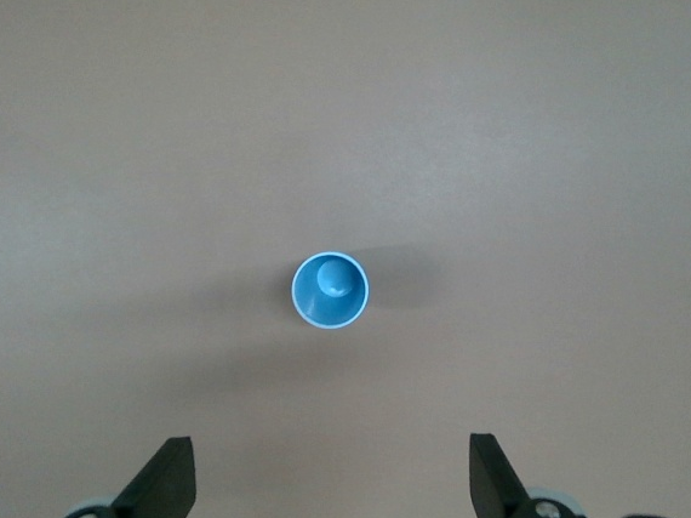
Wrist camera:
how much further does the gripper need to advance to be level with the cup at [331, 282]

About 41.3 cm

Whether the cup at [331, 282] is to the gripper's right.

No

